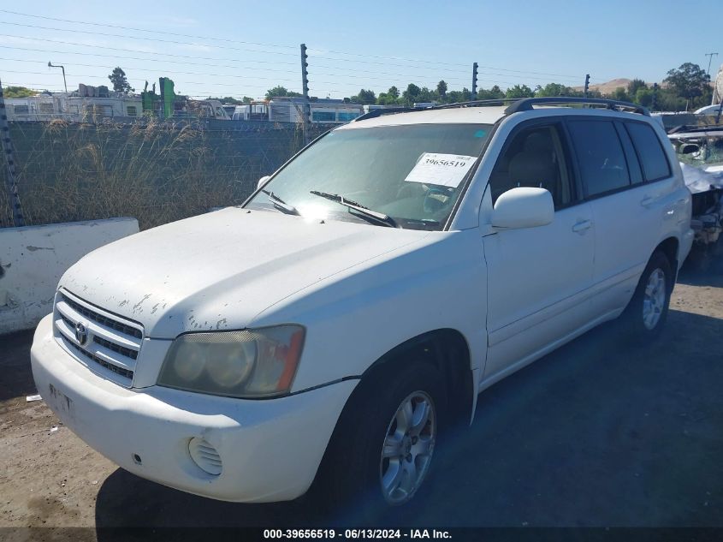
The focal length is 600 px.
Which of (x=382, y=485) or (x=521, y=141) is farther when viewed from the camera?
(x=521, y=141)

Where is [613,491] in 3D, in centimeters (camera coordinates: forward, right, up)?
(307, 128, -112)

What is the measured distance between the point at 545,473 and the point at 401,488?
0.91m

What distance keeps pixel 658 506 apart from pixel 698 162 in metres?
7.16

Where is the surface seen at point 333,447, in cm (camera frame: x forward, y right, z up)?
(240, -11, -70)

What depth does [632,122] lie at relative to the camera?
4754mm

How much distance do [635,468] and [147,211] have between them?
264 inches

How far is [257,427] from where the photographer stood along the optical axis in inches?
83.3

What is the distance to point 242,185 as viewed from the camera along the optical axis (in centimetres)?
922

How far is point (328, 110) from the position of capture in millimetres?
21156

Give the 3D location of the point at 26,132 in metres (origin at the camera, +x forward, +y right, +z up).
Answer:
(7.14, -3.98, 1.65)

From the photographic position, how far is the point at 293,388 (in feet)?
7.22

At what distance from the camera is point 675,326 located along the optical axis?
5.56 meters

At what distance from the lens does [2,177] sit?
677 cm

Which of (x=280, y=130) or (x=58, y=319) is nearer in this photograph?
(x=58, y=319)

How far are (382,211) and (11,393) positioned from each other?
10.1 feet

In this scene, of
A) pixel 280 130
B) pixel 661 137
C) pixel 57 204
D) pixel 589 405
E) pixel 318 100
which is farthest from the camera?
pixel 318 100

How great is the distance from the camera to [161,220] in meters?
8.15

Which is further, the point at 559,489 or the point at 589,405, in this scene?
the point at 589,405

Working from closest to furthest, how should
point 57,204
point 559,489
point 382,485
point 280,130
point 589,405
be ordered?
1. point 382,485
2. point 559,489
3. point 589,405
4. point 57,204
5. point 280,130

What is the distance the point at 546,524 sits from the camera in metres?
2.82

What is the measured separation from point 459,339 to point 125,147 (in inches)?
255

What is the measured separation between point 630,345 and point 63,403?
421 cm
